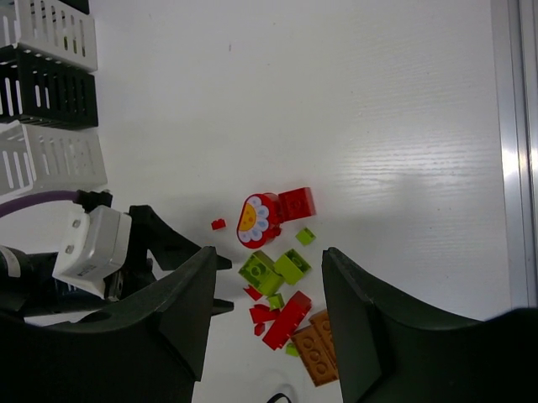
Prompt: which way to nudge the arm for the green brick seen at 305,237, left or right
Reply in plain English.
Response: Right, judging by the image.

Prompt: how far left-right is the black container seen at 44,91 relative to the hand
Reply in plain English.
Response: 283 mm to the left, approximately.

Prompt: Tell me whether the lime-green studded plastic brick seen at 290,266 is left or right of the end effector. Reply in plain English.
Response: Pretty sure it's right.

Prompt: Work out how far left or right the white container seen at 45,159 is from the claw. Reply in plain English.
Response: Best guess: 277 mm to the left.

